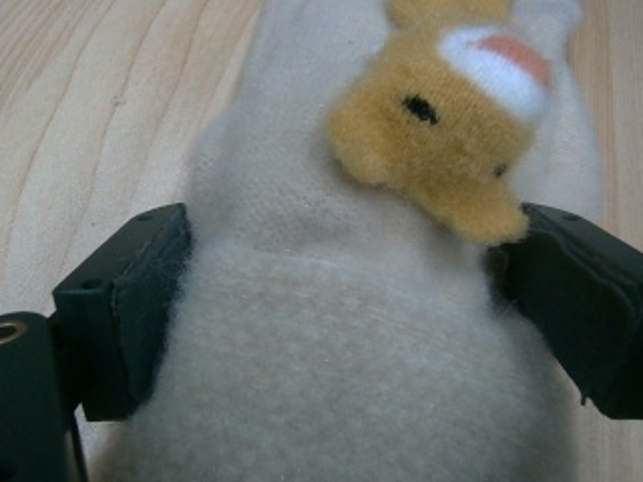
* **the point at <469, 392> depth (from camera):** 7 cm.
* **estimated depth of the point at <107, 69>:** 13 cm.
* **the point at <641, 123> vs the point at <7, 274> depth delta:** 5 cm.
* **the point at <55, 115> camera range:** 12 cm.
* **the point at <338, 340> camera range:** 7 cm.
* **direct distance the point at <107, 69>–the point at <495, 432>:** 14 cm.
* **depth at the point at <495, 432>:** 7 cm.
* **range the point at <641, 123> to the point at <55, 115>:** 19 cm.
